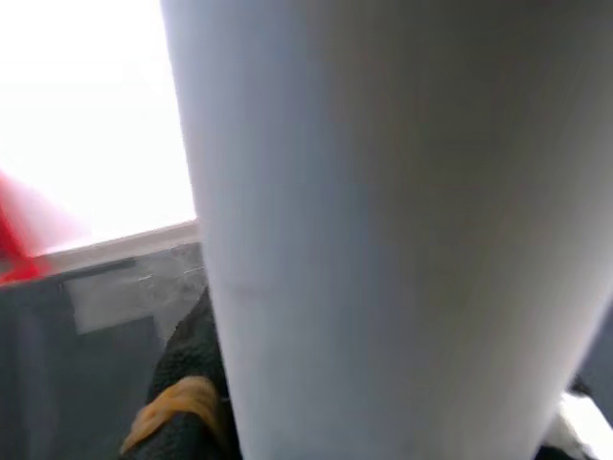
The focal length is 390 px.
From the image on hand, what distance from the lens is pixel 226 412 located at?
0.065 metres

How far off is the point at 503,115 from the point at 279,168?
24mm

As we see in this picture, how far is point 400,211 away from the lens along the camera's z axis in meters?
0.043

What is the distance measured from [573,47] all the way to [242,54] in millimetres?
32

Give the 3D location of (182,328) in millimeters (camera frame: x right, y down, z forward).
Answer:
(-23, 18, 68)

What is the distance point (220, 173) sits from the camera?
4.8 cm

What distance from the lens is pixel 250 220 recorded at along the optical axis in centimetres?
4.9

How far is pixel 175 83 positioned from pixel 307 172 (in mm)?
21

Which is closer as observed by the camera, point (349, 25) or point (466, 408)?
point (349, 25)

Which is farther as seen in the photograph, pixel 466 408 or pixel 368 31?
pixel 466 408

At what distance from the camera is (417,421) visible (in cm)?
5.8

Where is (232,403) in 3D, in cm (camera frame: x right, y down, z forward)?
(-1.4, 3.0, 6.5)

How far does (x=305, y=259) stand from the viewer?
0.048 metres

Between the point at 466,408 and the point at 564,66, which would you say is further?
the point at 466,408

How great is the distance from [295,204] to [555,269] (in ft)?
0.108

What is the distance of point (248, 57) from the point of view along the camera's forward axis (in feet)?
0.131

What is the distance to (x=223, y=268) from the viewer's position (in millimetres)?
56

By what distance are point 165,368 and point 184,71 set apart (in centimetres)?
4.7

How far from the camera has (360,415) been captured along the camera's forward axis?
5.8 centimetres

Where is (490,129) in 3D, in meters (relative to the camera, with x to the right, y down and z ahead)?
(0.018, -0.010, 0.039)

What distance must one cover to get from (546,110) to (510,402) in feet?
0.144
